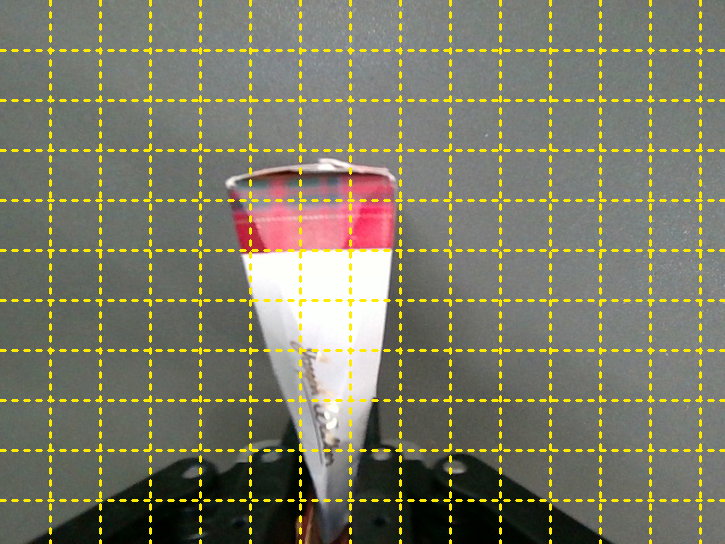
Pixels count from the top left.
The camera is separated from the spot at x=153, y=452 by 9.2 in.
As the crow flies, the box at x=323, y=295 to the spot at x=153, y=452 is 7.4 in.
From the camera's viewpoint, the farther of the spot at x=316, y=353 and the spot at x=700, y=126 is the spot at x=700, y=126.
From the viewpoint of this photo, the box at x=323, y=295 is 4.2 in away.
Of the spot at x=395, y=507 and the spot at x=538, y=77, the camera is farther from the spot at x=538, y=77.
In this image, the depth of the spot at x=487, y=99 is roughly 7.7 in.
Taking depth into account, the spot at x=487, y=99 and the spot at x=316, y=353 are 5.8 in apart.
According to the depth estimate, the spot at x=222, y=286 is 8.5 in from the camera.
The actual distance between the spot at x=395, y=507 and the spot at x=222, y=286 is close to 6.0 in.
